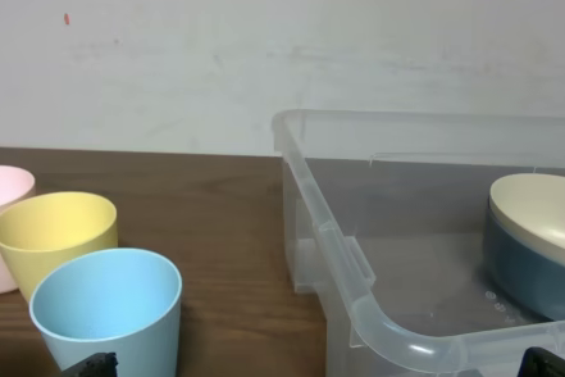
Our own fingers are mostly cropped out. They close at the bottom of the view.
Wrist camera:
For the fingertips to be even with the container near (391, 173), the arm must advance 326 mm.
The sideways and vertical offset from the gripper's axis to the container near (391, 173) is 81 mm right and 64 mm down.
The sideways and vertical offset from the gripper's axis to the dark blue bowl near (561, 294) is 206 mm right and 127 mm down.
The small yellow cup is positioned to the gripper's left.
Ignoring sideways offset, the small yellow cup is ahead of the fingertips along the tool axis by 210 mm.
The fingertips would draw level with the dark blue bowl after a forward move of 208 mm.
